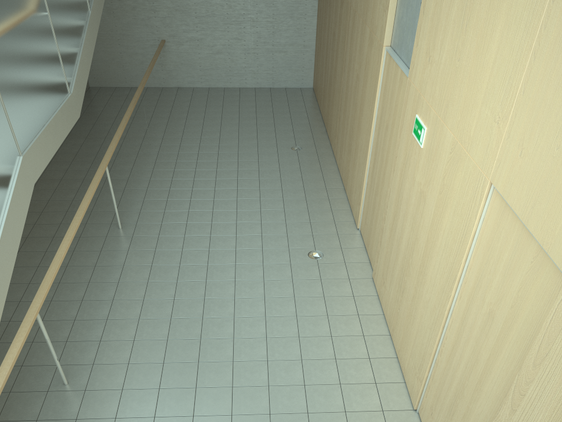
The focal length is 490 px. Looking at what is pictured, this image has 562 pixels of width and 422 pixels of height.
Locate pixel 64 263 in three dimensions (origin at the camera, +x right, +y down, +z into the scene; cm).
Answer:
(-251, 59, 579)

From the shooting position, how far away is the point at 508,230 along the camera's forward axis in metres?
2.75

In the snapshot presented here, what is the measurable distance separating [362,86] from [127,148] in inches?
161

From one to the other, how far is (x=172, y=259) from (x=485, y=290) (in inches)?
153

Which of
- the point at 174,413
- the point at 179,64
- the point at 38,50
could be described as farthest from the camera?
the point at 179,64

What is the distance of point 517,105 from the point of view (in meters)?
2.76

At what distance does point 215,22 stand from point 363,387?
29.1 ft

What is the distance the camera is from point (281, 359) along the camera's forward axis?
4458mm

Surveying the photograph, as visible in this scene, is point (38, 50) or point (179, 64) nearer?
point (38, 50)

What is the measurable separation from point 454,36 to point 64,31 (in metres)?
3.80

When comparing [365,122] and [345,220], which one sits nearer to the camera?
[365,122]

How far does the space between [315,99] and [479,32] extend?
7909mm

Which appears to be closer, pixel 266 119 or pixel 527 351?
pixel 527 351

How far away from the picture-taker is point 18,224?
3.91m

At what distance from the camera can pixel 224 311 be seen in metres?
5.07

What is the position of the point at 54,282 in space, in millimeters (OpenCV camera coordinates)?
(-2509, 763, 5462)

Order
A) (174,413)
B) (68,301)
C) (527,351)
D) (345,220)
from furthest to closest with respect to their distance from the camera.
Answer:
(345,220) > (68,301) > (174,413) > (527,351)

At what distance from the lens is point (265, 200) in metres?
7.26

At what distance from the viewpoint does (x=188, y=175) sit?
312 inches

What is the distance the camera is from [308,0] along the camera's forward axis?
36.4 ft

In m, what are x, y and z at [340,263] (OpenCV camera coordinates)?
(0.70, 0.60, 5.91)

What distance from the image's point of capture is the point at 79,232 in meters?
6.40

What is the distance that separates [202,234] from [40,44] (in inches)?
98.5
